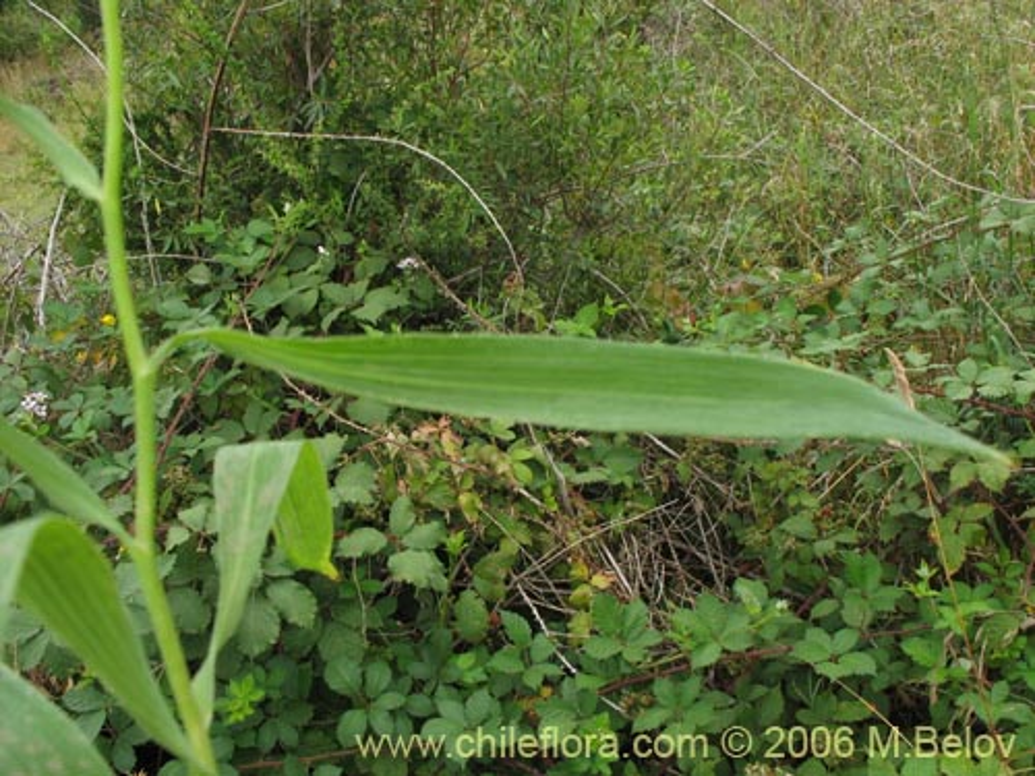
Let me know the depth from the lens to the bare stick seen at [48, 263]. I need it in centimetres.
370.5

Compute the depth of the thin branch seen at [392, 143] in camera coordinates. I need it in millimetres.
3634

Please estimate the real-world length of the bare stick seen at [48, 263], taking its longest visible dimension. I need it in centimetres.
30.1

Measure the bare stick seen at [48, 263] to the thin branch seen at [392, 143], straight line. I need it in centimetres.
79.1

